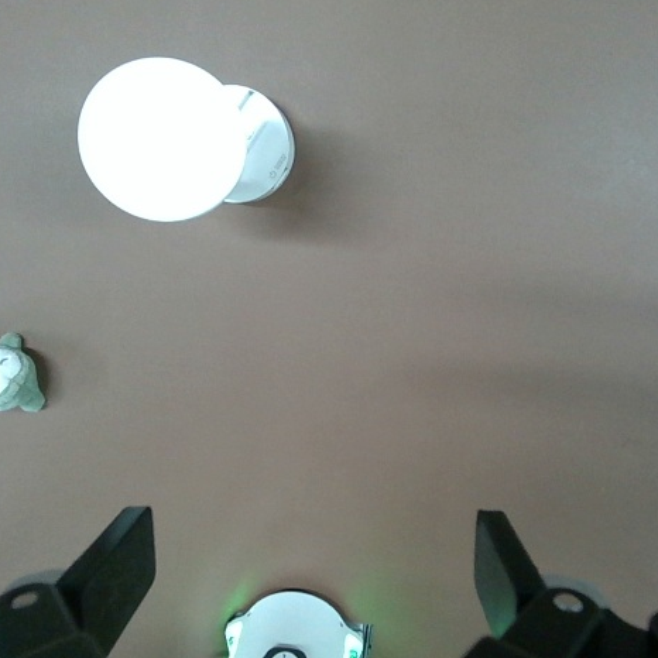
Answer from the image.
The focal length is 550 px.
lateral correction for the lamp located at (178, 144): left: 11.2 cm
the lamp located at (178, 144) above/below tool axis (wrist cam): up: 17.7 cm
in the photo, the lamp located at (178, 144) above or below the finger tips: above
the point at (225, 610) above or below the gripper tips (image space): below
